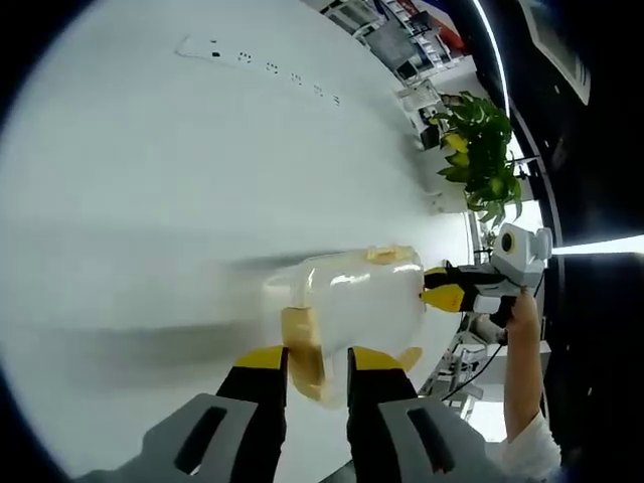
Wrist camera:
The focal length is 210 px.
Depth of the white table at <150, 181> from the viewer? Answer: Maybe 113 mm.
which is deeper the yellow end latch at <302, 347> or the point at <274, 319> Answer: The farther one is the point at <274, 319>.
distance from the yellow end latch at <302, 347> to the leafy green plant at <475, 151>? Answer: Roughly 541 mm in a straight line.
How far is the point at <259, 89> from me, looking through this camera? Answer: The point at <259, 89> sits about 186 mm away.
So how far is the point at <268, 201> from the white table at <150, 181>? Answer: roughly 104 mm
